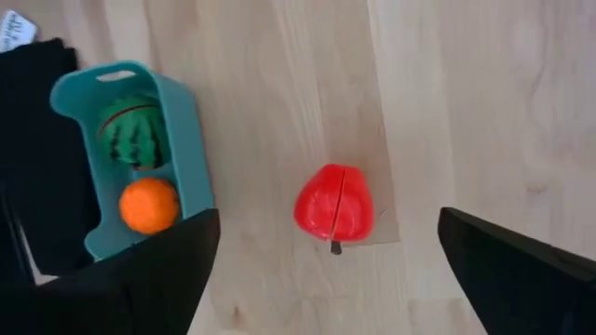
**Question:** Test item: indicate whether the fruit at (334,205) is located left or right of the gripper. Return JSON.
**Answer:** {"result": "right"}

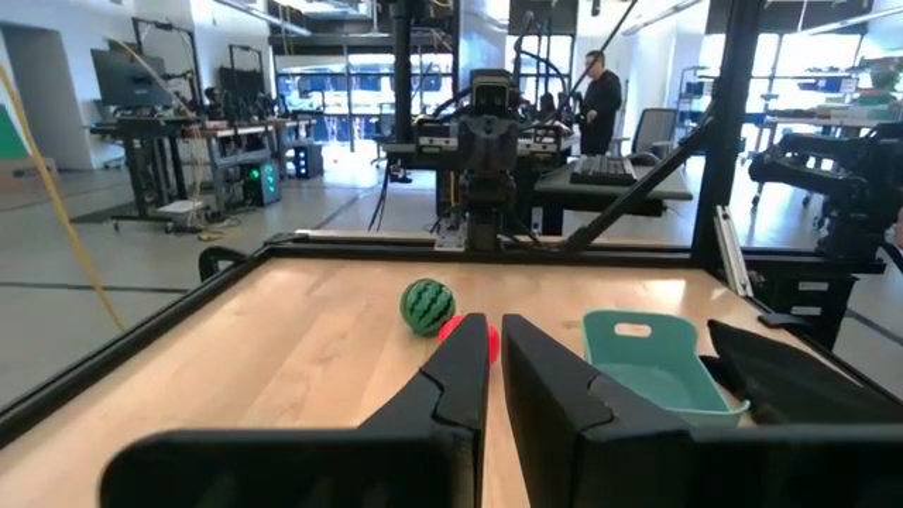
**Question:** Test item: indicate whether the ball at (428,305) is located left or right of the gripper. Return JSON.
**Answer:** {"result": "left"}

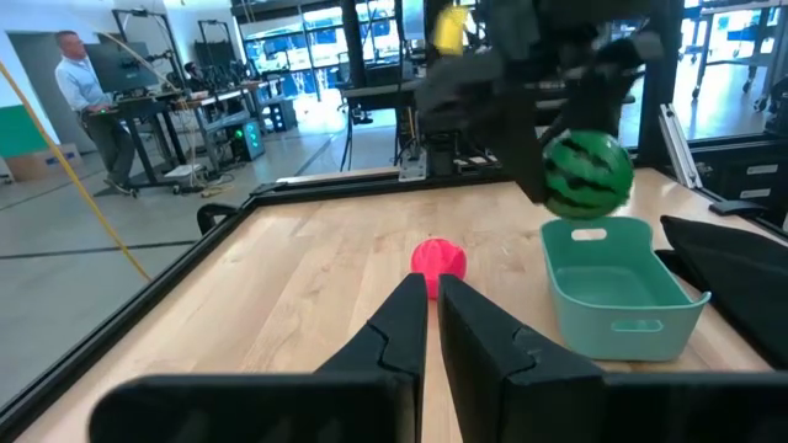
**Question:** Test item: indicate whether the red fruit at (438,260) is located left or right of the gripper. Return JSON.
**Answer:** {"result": "right"}

